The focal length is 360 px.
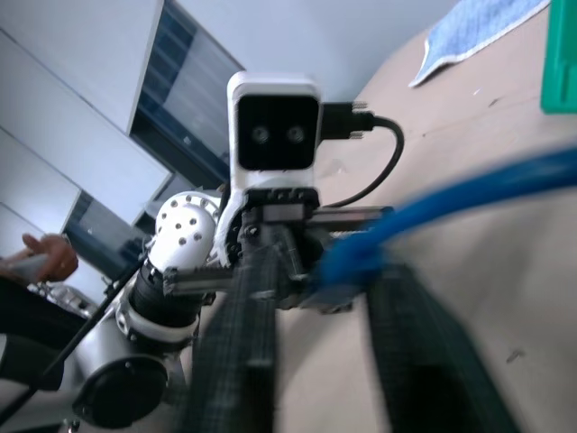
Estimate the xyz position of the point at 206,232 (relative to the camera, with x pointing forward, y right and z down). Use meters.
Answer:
(0.268, -0.058, 0.012)

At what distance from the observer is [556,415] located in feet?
0.42

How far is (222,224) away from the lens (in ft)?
0.65

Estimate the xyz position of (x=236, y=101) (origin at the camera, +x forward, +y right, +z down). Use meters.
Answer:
(0.168, -0.022, -0.054)

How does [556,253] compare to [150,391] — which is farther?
[150,391]

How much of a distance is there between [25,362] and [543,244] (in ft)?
1.12

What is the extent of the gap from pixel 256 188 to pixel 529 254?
146mm

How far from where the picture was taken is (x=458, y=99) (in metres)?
0.37

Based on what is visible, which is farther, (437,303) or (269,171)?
(269,171)

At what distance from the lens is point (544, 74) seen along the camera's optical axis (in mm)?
212

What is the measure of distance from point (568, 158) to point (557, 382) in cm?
11.7

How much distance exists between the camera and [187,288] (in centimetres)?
16.3

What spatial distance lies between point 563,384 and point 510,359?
0.02 m

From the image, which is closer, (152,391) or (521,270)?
(521,270)

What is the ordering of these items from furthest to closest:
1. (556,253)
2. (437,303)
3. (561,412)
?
1. (556,253)
2. (561,412)
3. (437,303)

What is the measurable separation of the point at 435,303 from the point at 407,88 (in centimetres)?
53.7

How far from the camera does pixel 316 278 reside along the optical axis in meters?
0.09

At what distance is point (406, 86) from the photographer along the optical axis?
1.817 ft

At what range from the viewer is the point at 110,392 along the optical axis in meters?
0.27

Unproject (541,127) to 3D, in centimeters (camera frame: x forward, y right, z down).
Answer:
(23.7, 17.4, -6.0)

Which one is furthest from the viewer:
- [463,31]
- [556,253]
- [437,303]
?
[463,31]

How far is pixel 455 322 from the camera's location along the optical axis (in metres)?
0.07

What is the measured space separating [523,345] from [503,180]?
126 millimetres
